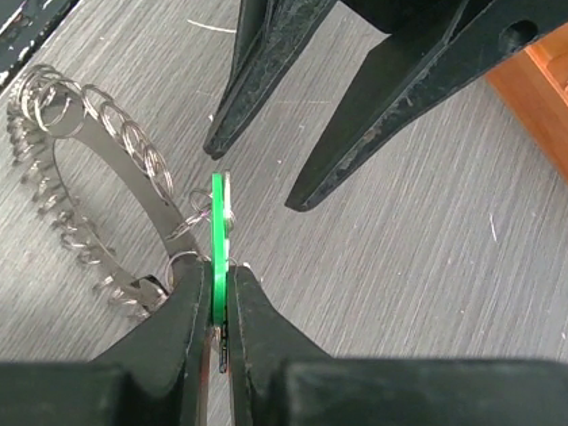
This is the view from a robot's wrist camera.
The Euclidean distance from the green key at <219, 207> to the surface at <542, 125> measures 0.455 m.
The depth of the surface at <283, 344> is 0.090 m.
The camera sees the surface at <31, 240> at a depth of 0.297 m.
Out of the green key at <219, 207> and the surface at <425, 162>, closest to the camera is the green key at <219, 207>.
